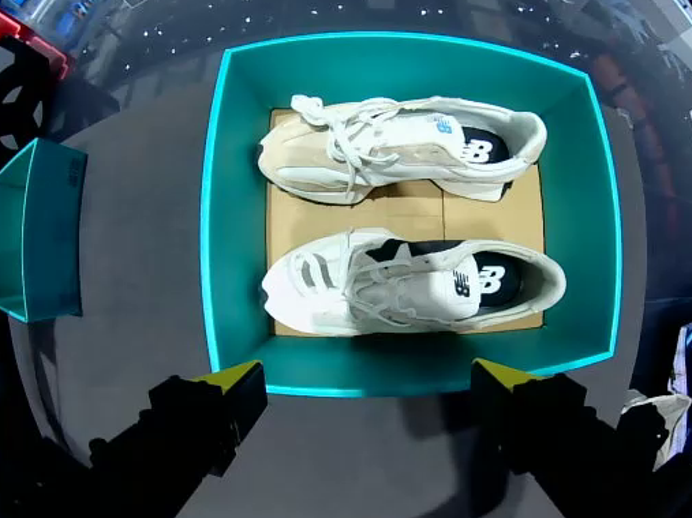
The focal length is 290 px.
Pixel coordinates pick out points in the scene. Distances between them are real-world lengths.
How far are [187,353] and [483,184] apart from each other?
44.0cm

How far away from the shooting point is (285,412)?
344 millimetres

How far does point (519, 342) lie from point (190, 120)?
0.522m

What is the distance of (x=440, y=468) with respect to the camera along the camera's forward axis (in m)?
0.332

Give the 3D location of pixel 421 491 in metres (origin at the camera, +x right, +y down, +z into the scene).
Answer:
(0.109, 0.366, 0.333)

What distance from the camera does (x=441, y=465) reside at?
0.331 meters

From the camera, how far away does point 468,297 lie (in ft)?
0.744

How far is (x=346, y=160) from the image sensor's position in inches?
9.52

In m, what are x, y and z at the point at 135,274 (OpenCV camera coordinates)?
(-0.323, 0.023, 0.357)

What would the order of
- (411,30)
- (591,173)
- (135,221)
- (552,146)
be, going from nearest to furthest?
(591,173) → (552,146) → (411,30) → (135,221)

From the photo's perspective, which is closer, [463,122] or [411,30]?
[463,122]

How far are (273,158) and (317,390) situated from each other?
0.214 m

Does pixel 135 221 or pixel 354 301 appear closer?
pixel 354 301

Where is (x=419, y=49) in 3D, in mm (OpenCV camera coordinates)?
(63, -193, 208)

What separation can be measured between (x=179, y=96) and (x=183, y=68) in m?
0.061

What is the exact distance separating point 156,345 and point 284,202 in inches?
11.54

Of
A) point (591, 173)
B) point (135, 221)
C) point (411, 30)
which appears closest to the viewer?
point (591, 173)

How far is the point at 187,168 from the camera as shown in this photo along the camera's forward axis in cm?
35.0

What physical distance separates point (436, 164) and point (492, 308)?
154 millimetres

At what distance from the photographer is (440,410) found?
0.331m

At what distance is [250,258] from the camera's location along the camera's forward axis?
0.934 ft

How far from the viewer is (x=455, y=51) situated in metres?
0.201

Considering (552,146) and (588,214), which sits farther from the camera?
(552,146)
